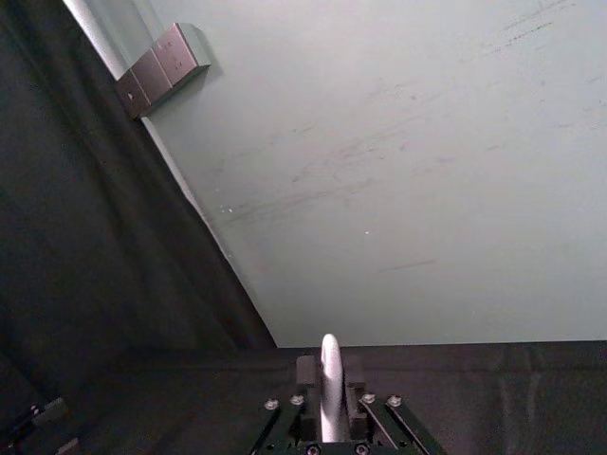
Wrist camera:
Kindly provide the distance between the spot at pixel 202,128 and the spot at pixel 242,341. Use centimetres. 56.3
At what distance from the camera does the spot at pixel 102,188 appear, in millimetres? 813
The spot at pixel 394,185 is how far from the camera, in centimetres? 69.2
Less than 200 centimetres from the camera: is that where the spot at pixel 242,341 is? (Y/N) Y.
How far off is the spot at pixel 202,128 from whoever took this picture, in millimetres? 821
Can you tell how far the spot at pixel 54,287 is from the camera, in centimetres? 75.6
